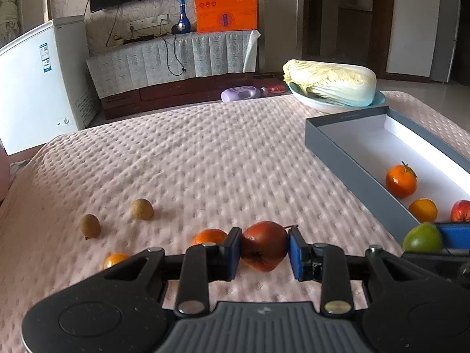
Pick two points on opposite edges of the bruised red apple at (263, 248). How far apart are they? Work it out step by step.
Real size ≈ 3.1 cm
Endpoints: (263, 271), (265, 220)
Size in pixels = sqrt((265 - 263)^2 + (271 - 220)^2) = 51 px
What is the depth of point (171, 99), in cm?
162.7
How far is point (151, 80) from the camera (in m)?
1.505
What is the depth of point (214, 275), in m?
0.106
